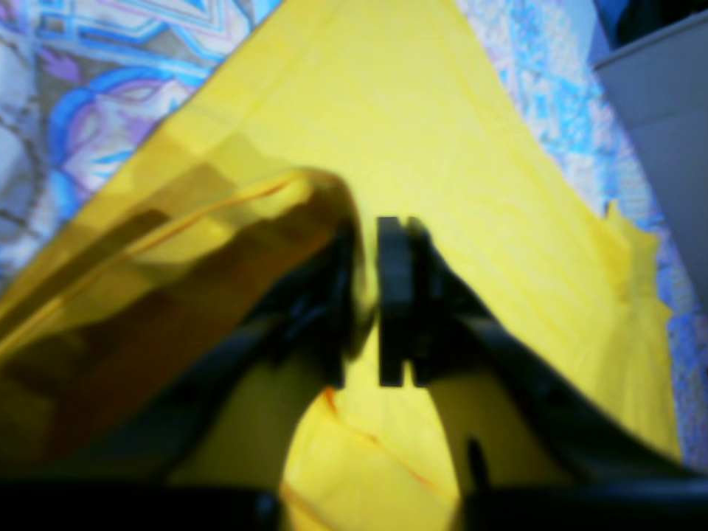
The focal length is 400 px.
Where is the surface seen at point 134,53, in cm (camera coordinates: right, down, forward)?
(-8.5, -8.3, 16.2)

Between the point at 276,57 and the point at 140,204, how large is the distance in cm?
10.4

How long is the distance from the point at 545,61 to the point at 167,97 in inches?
16.68

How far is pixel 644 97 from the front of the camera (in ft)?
1.79

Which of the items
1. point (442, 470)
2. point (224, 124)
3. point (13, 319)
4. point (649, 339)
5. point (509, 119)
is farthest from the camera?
point (649, 339)

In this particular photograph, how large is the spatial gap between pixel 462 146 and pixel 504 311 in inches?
5.06

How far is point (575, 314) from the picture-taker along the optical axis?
0.38 meters

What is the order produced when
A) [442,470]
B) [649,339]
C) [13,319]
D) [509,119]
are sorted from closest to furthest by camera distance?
[13,319] < [442,470] < [509,119] < [649,339]

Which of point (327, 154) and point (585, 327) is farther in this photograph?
point (585, 327)

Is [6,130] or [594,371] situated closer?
[6,130]

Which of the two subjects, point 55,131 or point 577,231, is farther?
point 577,231

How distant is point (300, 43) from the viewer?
216 millimetres

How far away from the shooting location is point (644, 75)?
1.738ft

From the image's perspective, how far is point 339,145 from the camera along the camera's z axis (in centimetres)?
22.0

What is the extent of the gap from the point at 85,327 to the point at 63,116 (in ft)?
0.24

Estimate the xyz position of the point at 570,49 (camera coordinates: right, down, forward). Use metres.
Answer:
(0.277, -0.277, 0.494)

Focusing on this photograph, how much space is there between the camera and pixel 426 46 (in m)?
0.29

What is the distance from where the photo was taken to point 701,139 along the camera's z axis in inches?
21.28

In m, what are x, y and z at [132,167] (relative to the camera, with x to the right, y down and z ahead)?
(-0.082, -0.036, 0.155)

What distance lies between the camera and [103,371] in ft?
0.44

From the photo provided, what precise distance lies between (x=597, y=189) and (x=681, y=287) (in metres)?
0.37

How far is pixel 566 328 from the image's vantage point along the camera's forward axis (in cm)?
35.9

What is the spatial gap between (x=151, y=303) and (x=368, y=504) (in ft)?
0.46
